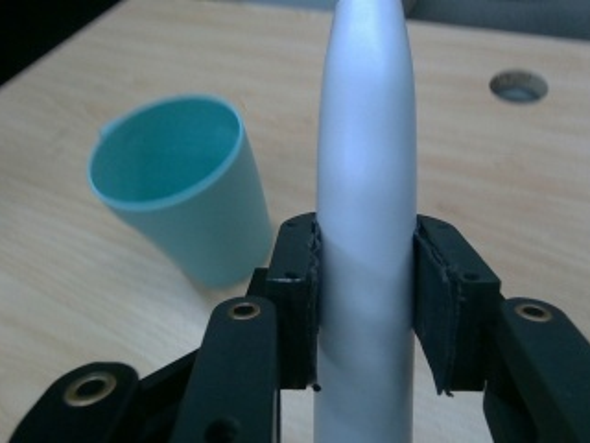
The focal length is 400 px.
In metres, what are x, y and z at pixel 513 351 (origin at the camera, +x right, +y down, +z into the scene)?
(0.035, 0.021, 0.060)

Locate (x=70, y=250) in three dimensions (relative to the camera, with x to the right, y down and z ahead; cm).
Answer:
(-17.2, 2.2, 32.5)

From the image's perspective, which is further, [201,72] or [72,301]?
[201,72]

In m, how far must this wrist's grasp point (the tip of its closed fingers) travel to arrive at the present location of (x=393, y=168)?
0.03

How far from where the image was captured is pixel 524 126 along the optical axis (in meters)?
0.31

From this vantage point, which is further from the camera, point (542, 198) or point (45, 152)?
point (45, 152)

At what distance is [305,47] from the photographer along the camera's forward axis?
1.447 feet

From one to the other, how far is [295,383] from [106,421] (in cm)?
3.5

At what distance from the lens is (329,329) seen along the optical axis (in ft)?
0.30

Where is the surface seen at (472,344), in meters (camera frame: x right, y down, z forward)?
(0.033, 0.023, 0.071)

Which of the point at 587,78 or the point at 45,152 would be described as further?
the point at 45,152

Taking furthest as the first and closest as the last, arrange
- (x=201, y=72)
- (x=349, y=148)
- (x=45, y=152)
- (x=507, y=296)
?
(x=201, y=72)
(x=45, y=152)
(x=507, y=296)
(x=349, y=148)

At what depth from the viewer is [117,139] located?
0.804 ft

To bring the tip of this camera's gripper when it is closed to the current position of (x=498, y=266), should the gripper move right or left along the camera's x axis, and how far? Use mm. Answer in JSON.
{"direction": "right", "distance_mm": 112}

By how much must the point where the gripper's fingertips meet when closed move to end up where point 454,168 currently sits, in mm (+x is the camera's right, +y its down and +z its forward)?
(105, -47, 190)

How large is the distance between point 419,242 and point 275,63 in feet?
1.27

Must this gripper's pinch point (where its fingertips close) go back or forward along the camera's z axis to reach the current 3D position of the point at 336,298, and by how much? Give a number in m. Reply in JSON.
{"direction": "back", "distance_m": 0.022}

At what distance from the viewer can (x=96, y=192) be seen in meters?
0.21

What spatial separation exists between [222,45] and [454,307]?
0.47 metres

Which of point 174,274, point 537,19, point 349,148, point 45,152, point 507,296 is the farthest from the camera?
point 537,19

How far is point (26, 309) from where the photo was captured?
0.30 metres

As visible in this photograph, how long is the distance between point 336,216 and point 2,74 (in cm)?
107.5

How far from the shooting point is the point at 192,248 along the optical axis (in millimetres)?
238

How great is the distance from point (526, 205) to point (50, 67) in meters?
0.55

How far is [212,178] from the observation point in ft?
0.68

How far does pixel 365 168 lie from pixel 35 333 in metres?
0.29

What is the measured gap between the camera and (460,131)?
32.3cm
